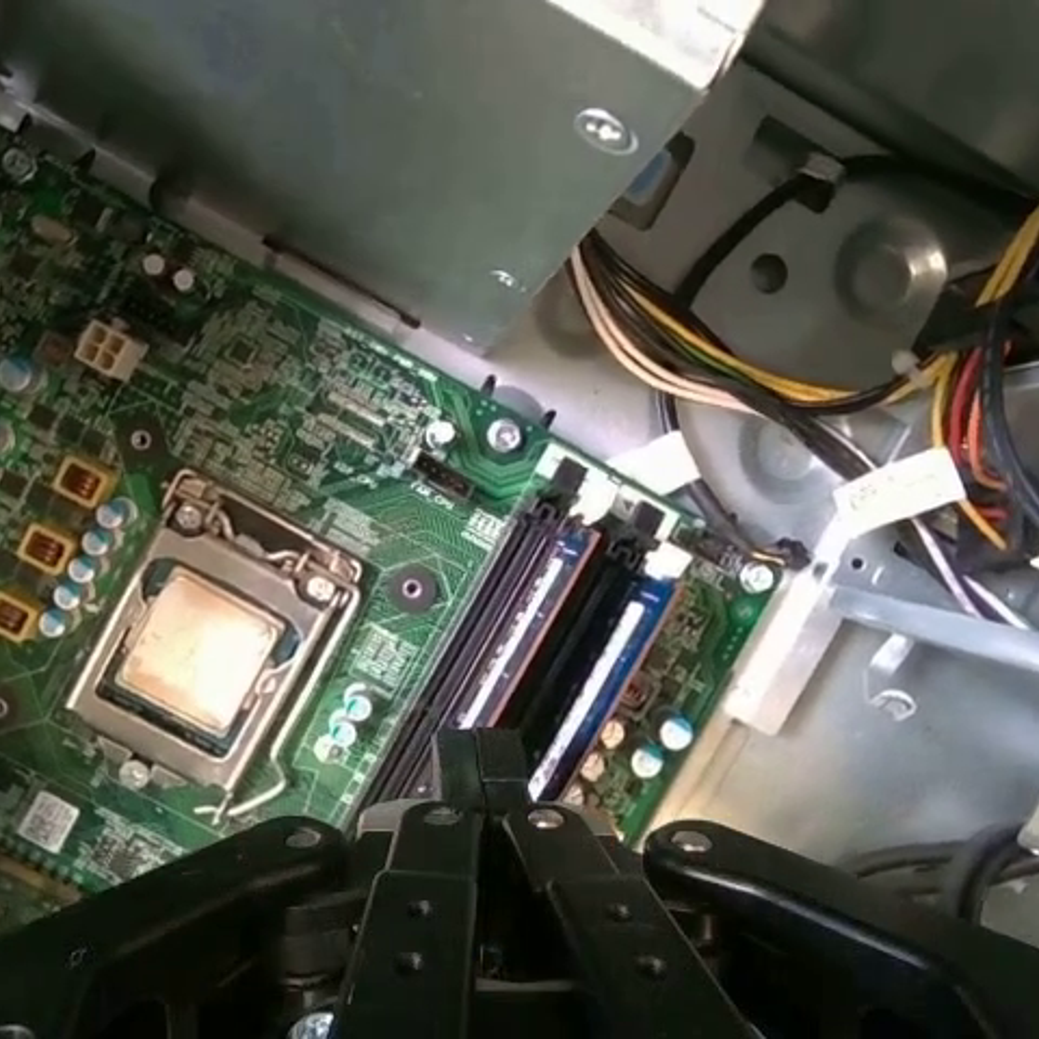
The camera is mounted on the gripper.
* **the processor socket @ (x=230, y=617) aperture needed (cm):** 5.1
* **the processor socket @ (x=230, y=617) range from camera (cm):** 20.4
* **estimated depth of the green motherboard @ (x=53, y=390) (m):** 0.205
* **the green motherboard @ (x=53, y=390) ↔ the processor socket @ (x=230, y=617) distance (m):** 0.069
